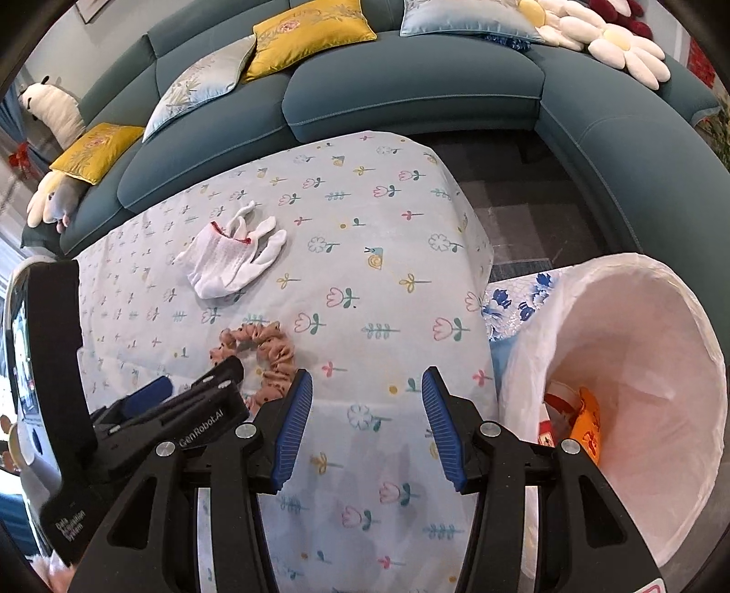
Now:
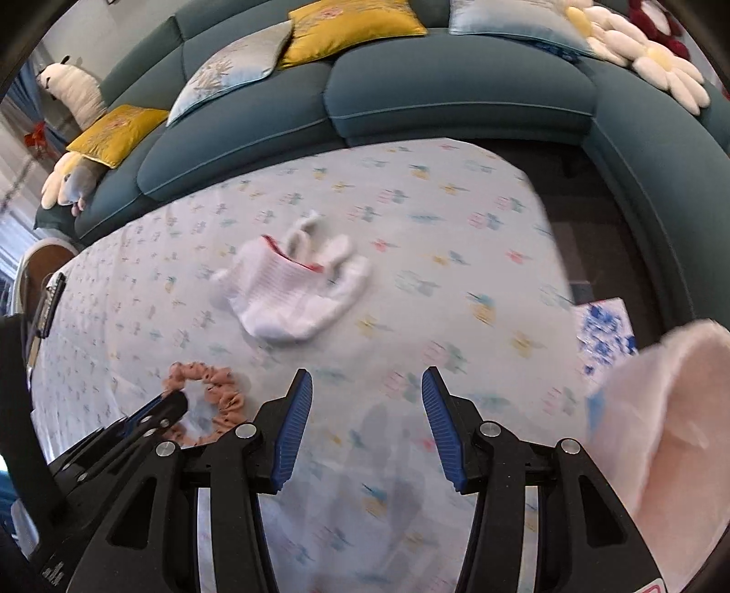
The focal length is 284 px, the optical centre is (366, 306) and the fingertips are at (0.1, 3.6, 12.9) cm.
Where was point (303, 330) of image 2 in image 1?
[235, 287]
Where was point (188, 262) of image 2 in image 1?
[159, 254]
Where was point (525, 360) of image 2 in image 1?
[410, 294]
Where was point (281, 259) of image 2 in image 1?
[222, 237]
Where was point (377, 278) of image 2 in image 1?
[294, 245]
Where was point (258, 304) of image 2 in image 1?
[206, 274]
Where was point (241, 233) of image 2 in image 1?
[199, 226]
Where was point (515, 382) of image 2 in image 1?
[401, 312]
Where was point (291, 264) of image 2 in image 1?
[229, 240]
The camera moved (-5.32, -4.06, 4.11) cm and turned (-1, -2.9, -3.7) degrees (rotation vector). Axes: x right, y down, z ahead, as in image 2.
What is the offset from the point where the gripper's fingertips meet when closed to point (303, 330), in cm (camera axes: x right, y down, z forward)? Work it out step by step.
Match in image 1: (235, 287)
Lens distortion: small
With the camera's turn undone = (235, 287) rotated by (1, 2.9, 3.7) degrees = (253, 275)
Parallax in y = 275 - 330 = -55 px
Pixels from centre = 275 - 306 = -31 px
Depth = (focal length * move down - pixels from centre * move ahead) / parallax = (284 * (-4.06) - (-31) * 4.11) / (-55) = (-1153.04 - (-127.41)) / (-55) = -1025.63 / (-55) = 18.6 cm
Right of the camera = (x - centre x) * depth / focal length = (303 - 366) * 18.6 / 284 = -4.1 cm
Down from the camera = (y - centre y) * depth / focal length = (330 - 306) * 18.6 / 284 = 1.6 cm
From the fingertips = (right, down, depth) - fingertips = (-4.1, 1.6, 18.6) - (0.1, 3.6, 12.9) = (-4.2, -2.0, 5.7) cm
Is that point where the fingertips would close? no
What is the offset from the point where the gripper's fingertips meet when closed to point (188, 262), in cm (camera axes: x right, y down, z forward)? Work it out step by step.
Match in image 1: (159, 254)
Lens distortion: too large to triangulate
Estimated depth: about 25.2 cm
Right of the camera: about -18.7 cm
Down from the camera: about -4.7 cm
From the fingertips = (right, down, depth) - fingertips = (-18.7, -4.7, 25.2) - (0.1, 3.6, 12.9) = (-18.8, -8.3, 12.3) cm
Is that point where the fingertips would close? no
